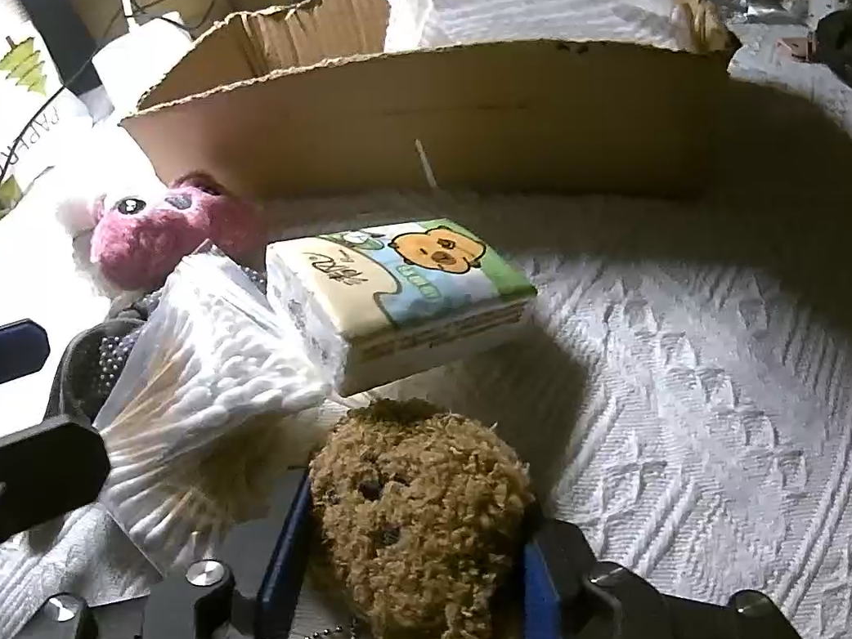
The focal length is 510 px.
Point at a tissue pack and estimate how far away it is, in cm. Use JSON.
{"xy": [382, 304], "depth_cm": 11.8}
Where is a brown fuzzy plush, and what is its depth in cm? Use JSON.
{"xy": [419, 492], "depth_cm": 9.9}
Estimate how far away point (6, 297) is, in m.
0.26
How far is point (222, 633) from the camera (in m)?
0.07
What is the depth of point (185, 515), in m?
0.12
